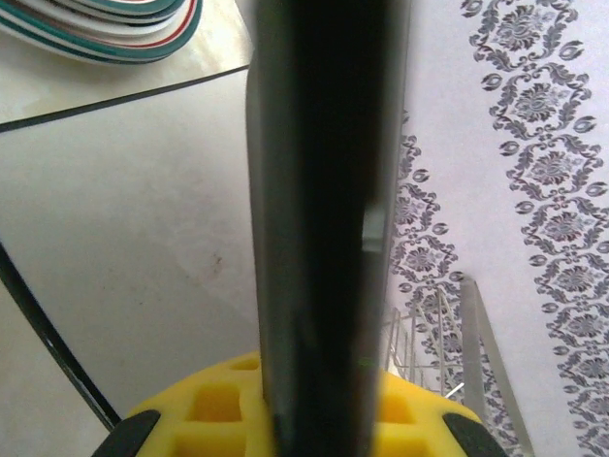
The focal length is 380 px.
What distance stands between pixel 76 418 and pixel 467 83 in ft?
1.125

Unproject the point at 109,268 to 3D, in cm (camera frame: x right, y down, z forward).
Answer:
(-8.6, 1.8, 16.6)

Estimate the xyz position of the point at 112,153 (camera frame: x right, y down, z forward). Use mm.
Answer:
(-93, -36, 184)

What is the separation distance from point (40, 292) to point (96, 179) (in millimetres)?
57

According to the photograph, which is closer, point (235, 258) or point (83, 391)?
point (83, 391)

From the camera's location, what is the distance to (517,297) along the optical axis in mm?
397

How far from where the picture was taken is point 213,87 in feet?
0.897

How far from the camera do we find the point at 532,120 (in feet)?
1.043

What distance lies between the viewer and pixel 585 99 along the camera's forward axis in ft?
0.988

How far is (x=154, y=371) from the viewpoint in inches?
6.80

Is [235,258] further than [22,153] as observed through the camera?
Yes

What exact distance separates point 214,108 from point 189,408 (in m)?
0.239

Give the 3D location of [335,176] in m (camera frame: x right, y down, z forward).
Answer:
(0.004, -0.006, 0.046)

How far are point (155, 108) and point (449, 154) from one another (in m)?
0.254

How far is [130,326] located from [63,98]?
106 mm

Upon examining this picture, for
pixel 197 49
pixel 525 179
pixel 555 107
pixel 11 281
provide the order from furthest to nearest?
1. pixel 525 179
2. pixel 555 107
3. pixel 197 49
4. pixel 11 281

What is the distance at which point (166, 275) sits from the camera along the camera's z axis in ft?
0.634

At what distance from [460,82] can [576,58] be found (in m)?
0.082

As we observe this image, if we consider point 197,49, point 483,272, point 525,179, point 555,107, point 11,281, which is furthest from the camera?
point 483,272

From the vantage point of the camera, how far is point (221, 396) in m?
0.071

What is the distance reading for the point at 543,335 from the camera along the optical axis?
1.343ft

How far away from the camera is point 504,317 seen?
0.413 meters

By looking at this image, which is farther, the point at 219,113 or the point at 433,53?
the point at 433,53
